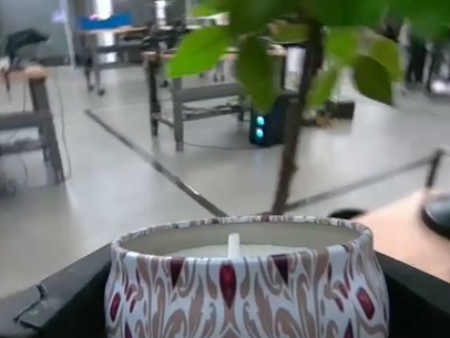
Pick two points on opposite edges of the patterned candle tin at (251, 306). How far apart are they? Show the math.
Real size ~ 6.0 cm
Opposite edges: (104, 306), (388, 306)
Size in the image = 388 - 104 = 284 px
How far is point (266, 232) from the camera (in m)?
0.109
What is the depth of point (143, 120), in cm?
450.9
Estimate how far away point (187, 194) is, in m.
2.662
